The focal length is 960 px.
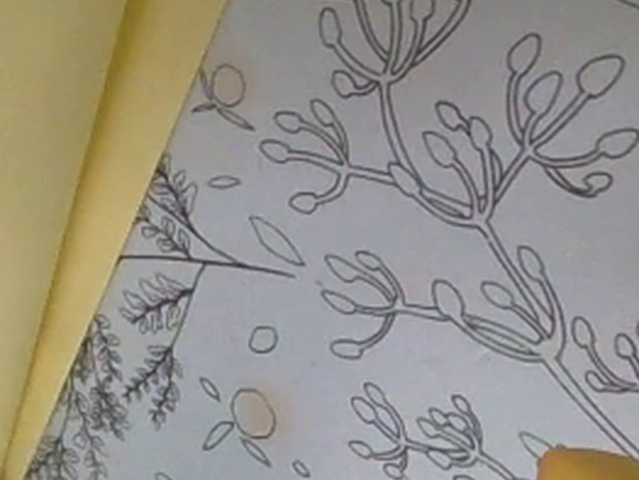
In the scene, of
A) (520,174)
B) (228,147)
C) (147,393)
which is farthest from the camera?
(147,393)

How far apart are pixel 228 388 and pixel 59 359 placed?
0.041 meters

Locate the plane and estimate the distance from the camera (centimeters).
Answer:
(1, 188), 15.2 centimeters

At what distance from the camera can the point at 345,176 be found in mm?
142

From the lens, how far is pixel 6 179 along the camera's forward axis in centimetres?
15.1

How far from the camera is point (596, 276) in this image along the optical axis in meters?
0.125

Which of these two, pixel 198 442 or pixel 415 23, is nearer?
pixel 415 23

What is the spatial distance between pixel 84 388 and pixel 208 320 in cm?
3.8

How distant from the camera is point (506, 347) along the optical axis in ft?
0.440

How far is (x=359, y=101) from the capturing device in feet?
0.451

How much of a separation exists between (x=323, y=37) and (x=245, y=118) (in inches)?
0.78

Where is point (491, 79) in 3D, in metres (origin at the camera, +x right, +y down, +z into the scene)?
(0.022, -0.021, 0.126)

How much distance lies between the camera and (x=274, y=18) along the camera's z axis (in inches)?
5.60

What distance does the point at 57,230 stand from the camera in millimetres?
162

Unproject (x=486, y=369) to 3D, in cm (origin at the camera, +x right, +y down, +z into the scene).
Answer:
(2.3, 1.7, 13.7)

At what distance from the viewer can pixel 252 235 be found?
154 mm

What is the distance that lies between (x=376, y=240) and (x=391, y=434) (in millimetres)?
30

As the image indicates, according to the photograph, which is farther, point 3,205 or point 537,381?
point 3,205
